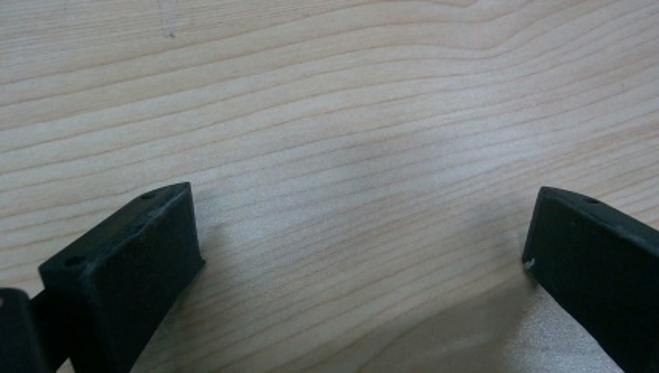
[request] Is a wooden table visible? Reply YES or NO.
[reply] YES
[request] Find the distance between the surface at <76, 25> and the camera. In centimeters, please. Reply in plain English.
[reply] It's roughly 13.6 cm from the lens.
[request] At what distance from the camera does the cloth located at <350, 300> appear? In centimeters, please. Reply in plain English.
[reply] I can't see the cloth here.
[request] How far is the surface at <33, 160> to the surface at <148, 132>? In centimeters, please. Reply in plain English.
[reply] Around 3.9 cm.
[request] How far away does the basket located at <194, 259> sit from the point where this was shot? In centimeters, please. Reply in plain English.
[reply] I can't see the basket here.
